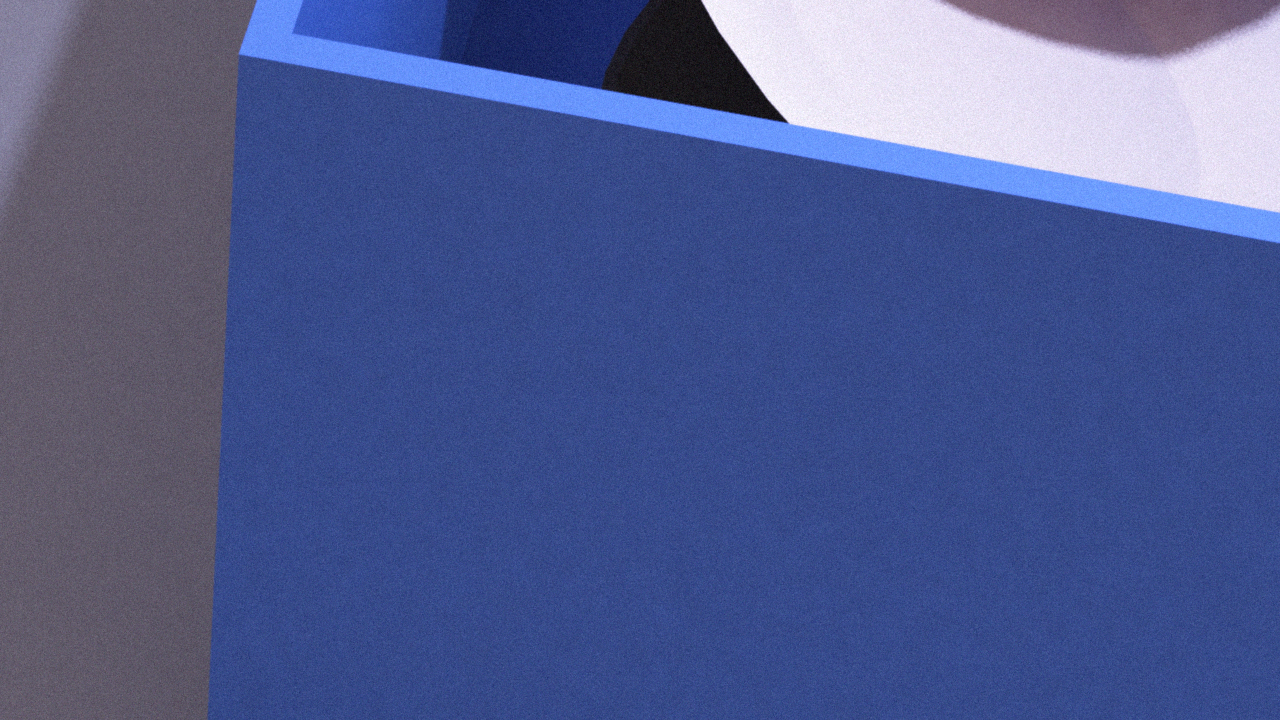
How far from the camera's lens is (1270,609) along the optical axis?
2.254ft

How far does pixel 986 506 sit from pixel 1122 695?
5.3cm

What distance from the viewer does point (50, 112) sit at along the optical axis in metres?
0.940

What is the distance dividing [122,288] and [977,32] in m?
0.215

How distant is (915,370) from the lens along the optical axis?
659mm

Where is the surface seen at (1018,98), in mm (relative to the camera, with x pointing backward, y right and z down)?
(-808, 78, -54)

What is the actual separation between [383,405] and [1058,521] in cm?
11.9

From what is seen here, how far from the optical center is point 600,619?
71.5 cm

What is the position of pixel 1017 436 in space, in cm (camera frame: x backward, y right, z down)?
(-66.6, 6.4, 1.3)

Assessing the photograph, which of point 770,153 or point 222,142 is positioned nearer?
point 770,153

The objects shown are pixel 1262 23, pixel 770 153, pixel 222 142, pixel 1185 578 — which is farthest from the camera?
pixel 222 142

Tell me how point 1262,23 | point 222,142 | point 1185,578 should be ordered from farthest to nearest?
point 222,142 → point 1262,23 → point 1185,578

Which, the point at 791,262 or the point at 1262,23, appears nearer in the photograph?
the point at 791,262

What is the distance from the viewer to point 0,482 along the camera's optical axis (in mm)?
855

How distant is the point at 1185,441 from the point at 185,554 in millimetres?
267

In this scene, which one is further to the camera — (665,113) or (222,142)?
(222,142)

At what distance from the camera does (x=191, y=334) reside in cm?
89.3

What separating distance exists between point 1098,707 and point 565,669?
3.88 inches

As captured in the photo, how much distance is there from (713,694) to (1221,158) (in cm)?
18.7

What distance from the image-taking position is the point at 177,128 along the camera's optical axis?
941mm

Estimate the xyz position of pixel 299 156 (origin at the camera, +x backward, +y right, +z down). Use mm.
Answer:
(-645, -56, -34)

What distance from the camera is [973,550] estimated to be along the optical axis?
68.8 centimetres

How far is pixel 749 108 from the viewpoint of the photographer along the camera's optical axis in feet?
2.907
